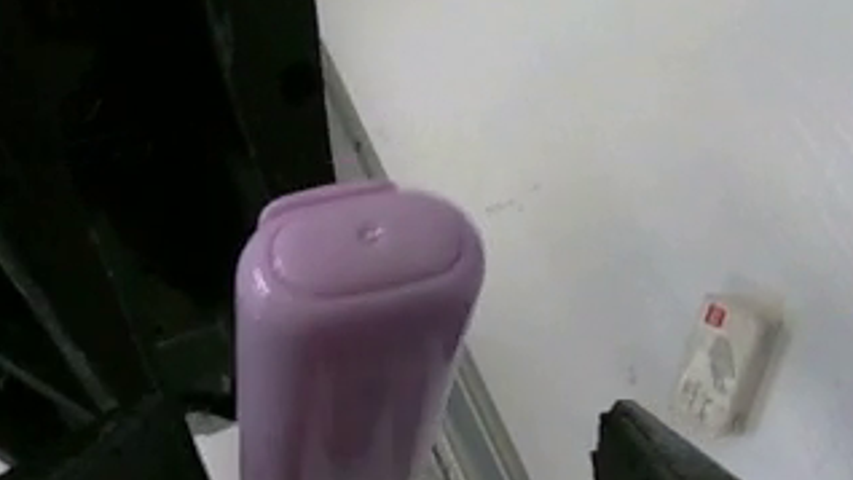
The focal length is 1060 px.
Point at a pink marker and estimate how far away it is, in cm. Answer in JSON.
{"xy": [360, 277], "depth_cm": 9.4}
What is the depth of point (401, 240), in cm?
9.6
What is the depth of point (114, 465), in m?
0.122
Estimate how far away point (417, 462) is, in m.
0.124
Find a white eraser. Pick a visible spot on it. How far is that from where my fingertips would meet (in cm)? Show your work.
Where the fingertips would meet: at (381, 420), depth ≈ 14.9 cm
White eraser: at (736, 331), depth ≈ 44.2 cm
Ahead = object depth − fingertip depth = 44.2 − 14.9 = 29.3 cm
Right of the fingertips ≈ 13.7 cm
Down from the fingertips ≈ 0.1 cm
Distance = √(ahead² + right² + down²) = √(29.3² + 13.7² + 0.1²) = 32.3 cm
